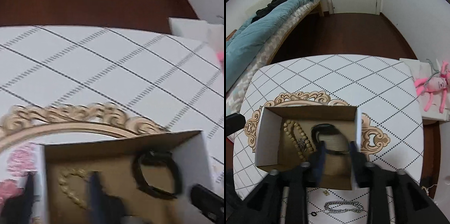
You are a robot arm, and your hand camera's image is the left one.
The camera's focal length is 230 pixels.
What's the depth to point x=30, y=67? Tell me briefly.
28.4 cm, roughly.
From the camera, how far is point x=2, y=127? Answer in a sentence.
Point x=2, y=127 sits about 24.4 cm away.
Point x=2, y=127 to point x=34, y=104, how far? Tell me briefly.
4.7 cm
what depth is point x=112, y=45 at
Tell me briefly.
Looks like 33.8 cm.
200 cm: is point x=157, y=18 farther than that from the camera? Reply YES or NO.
NO
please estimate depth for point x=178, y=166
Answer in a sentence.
The depth is 26.7 cm.
